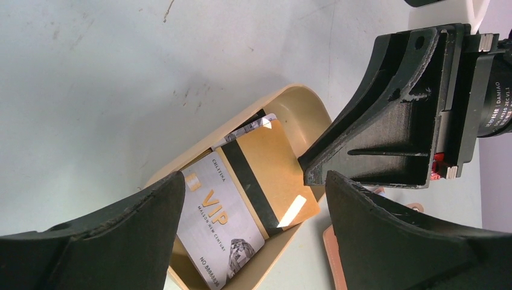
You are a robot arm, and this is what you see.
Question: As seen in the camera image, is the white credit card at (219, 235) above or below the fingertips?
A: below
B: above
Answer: A

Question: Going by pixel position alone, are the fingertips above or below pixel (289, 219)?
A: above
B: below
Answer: A

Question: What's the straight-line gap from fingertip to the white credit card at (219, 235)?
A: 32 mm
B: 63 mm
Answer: B

